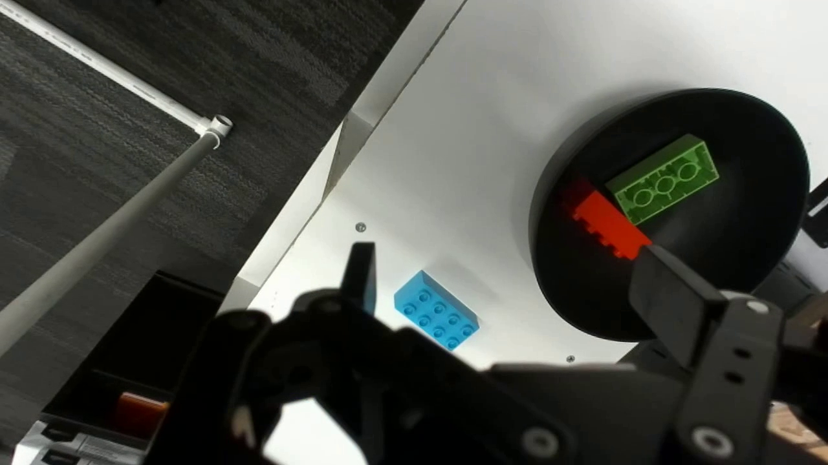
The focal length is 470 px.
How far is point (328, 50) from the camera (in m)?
1.023
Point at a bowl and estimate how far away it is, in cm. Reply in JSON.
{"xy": [753, 223], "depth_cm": 32.8}
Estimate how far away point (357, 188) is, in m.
0.342
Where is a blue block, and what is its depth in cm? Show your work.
Position in the image: (437, 310)
Edge pixels: (403, 284), (467, 338)
Size in pixels = sqrt((467 - 403)^2 + (338 - 284)^2) = 84 px
Actual size ≈ 6.8 cm
Depth = focal length * actual size / size in pixels = 470 * 6.8 / 84 = 38.0 cm
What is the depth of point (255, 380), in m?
0.090
